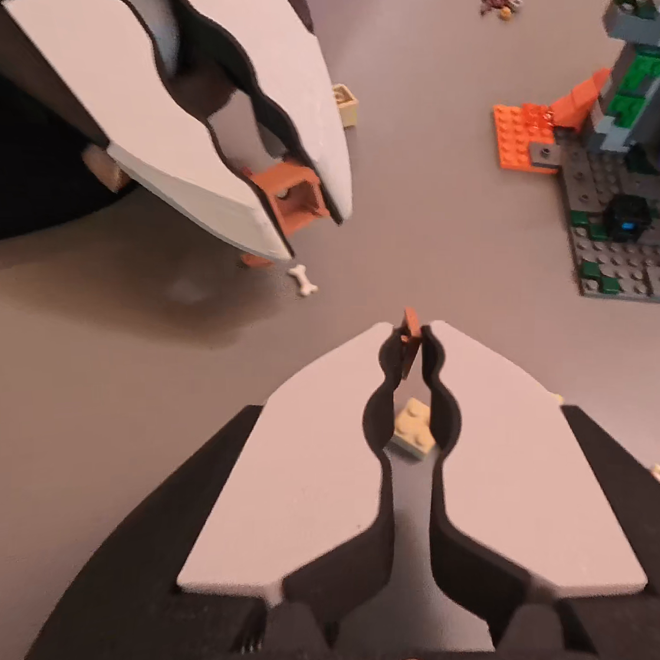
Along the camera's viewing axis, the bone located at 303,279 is 8 inches out.
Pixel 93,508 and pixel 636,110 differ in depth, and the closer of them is pixel 93,508.
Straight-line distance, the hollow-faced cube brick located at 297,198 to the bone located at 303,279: 2 inches.
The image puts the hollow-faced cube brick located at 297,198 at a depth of 6 inches.
